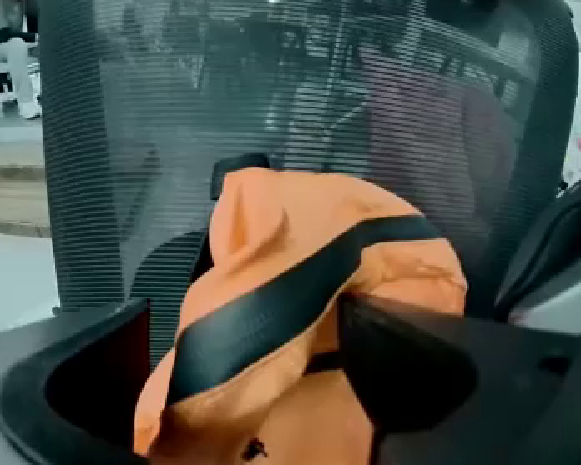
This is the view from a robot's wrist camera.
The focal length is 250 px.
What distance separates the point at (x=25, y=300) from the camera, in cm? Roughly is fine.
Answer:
68cm
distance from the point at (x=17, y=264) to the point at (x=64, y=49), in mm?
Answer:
1237mm
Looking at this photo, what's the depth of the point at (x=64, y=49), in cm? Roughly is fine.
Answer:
10cm
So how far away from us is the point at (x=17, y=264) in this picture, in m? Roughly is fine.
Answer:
0.74m
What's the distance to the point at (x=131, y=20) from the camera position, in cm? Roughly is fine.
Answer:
11cm
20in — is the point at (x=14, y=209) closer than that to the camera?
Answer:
nope
